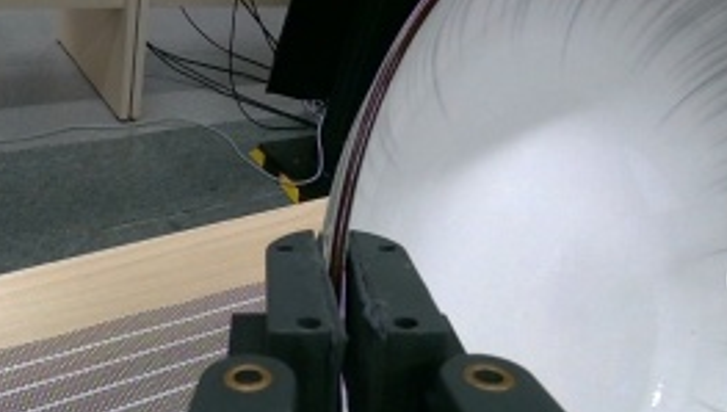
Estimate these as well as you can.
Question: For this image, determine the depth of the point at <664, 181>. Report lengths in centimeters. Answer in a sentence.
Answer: The estimated depth of the point at <664, 181> from the camera is 19.3 centimeters.

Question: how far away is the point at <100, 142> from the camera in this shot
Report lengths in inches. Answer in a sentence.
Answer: The depth of the point at <100, 142> is 60.3 inches.

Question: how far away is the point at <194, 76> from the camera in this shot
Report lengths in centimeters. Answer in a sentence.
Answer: Along the camera's viewing axis, the point at <194, 76> is 197.9 centimeters out.

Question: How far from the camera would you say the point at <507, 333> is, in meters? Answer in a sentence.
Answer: From the lens, the point at <507, 333> is about 0.171 meters away.

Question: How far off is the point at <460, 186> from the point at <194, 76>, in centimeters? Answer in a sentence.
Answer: The real-world distance between the point at <194, 76> and the point at <460, 186> is approximately 196.0 centimeters.

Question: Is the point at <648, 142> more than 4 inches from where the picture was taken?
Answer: Yes

